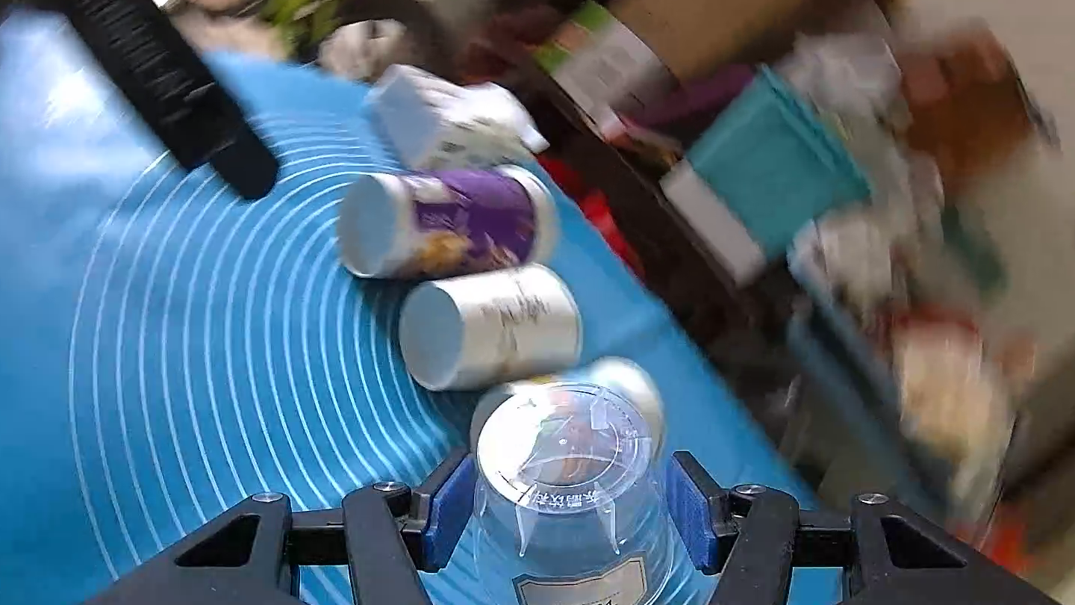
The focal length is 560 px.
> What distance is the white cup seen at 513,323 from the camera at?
10.3 inches
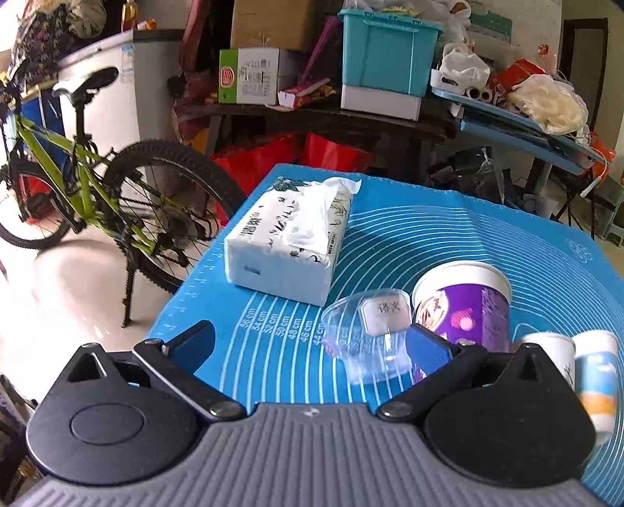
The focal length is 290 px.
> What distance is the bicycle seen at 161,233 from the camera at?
23.5 inches
